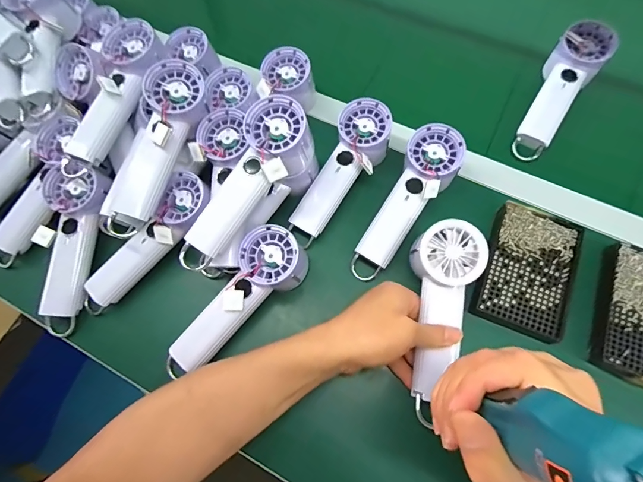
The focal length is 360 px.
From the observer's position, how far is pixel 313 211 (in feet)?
1.42

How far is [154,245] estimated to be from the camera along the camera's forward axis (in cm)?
40.9

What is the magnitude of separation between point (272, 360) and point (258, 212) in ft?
0.57

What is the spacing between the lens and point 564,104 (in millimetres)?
474

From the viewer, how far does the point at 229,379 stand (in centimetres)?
31.9

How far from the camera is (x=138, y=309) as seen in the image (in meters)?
0.45

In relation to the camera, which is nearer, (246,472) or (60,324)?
(60,324)

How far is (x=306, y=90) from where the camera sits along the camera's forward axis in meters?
0.48

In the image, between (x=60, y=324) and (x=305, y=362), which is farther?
(x=60, y=324)

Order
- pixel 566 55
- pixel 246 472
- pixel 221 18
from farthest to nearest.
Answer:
1. pixel 221 18
2. pixel 246 472
3. pixel 566 55

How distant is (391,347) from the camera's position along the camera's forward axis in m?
0.31

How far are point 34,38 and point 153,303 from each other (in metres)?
0.36

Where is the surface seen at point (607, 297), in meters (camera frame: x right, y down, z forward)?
(0.306, 0.061, 0.390)

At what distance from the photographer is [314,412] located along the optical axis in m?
0.39

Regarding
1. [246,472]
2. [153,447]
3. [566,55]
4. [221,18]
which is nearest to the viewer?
[153,447]

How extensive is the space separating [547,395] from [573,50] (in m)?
0.51

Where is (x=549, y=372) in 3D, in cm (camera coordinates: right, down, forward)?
(12.1, 7.0, 19.4)

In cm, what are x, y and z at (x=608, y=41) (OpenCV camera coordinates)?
(37.0, -25.7, 47.1)

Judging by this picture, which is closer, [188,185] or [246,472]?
[188,185]

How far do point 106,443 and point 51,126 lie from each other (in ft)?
1.21

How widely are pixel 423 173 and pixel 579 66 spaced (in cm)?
27.8

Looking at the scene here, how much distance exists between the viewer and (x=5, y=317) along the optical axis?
0.58 metres

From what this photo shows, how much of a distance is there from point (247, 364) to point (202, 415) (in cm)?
5.5
